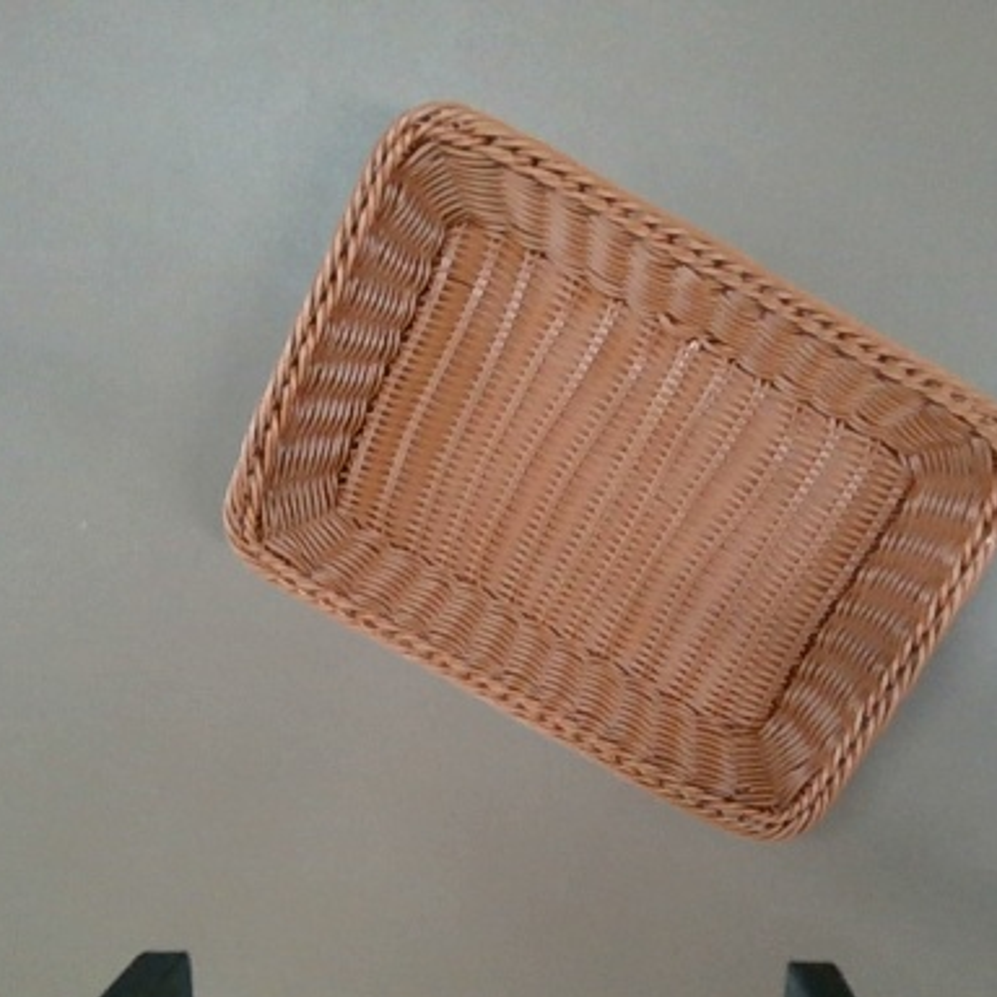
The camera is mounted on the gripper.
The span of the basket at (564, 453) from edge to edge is 0.344 meters.
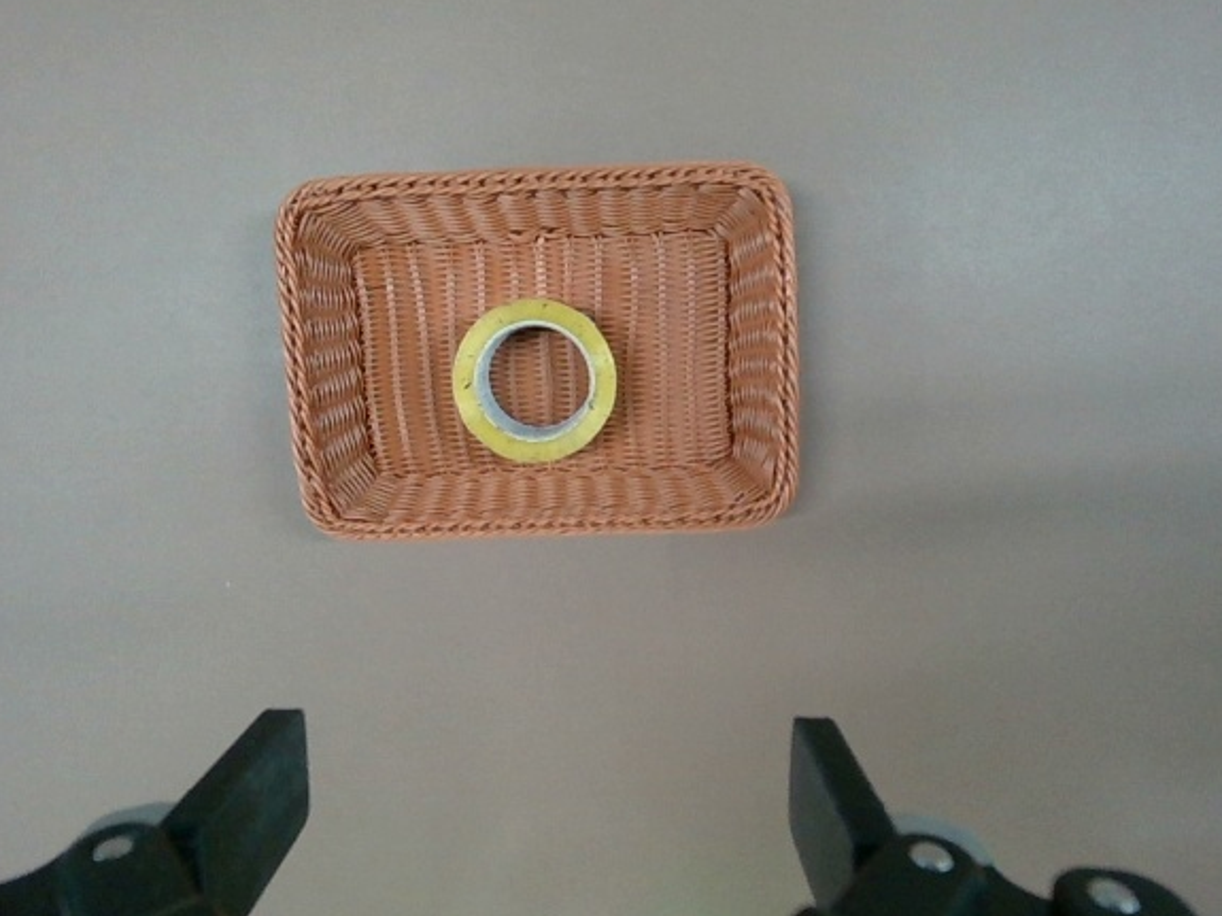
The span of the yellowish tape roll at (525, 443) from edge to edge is 0.111 meters.
